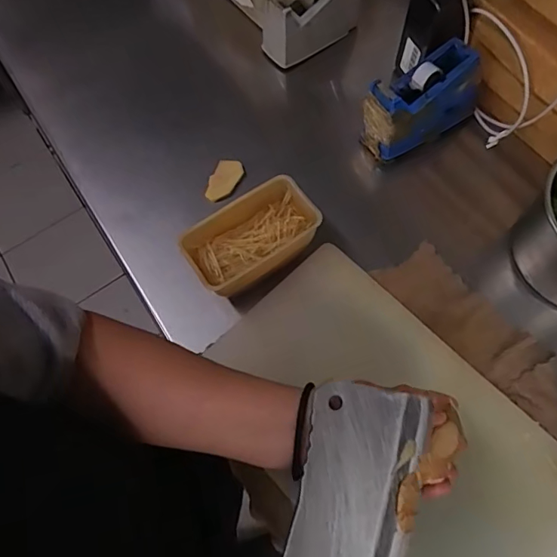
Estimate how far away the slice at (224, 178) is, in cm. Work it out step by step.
Opposite edges: (236, 160), (210, 201)
Physical size: about 6.0 cm
Size in pixels = sqrt((236 - 210)^2 + (201 - 160)^2) = 49 px
Focal length: about 470 px
Depth = focal length * physical size / size in pixels = 470 * 6.0 / 49 = 57.6 cm
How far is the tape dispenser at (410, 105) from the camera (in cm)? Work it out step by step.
Opposite edges: (361, 135), (479, 69)
Physical size: about 16.2 cm
Size in pixels = sqrt((479 - 361)^2 + (135 - 69)^2) = 135 px
Depth = focal length * physical size / size in pixels = 470 * 16.2 / 135 = 56.4 cm
